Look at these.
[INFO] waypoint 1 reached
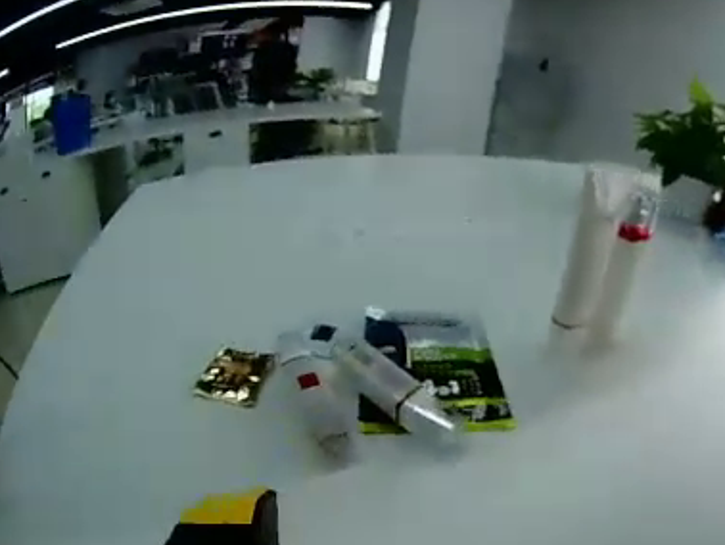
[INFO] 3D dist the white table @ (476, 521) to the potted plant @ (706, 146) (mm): 992
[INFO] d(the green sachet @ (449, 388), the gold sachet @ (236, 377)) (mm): 185
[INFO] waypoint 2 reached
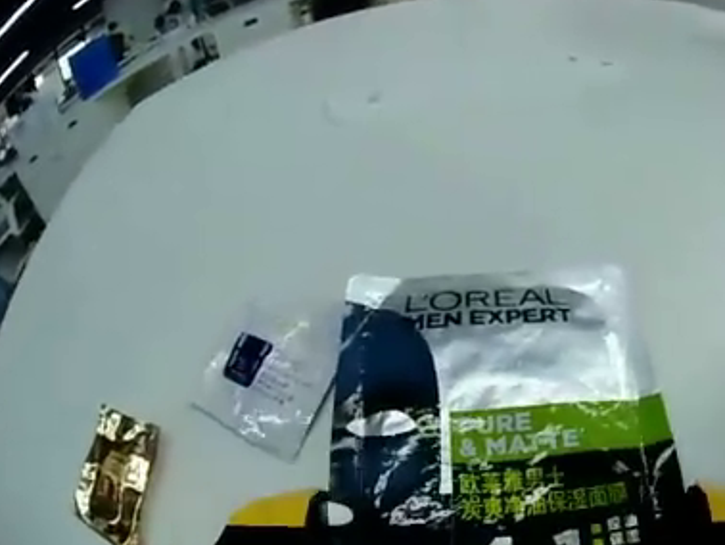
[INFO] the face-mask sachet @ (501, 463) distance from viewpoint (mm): 110
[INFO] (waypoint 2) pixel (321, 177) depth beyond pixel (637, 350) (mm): 134
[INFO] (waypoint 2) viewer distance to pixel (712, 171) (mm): 178
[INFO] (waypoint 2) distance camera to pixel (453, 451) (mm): 117
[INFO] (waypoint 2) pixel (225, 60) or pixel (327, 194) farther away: pixel (225, 60)
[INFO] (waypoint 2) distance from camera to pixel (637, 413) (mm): 105
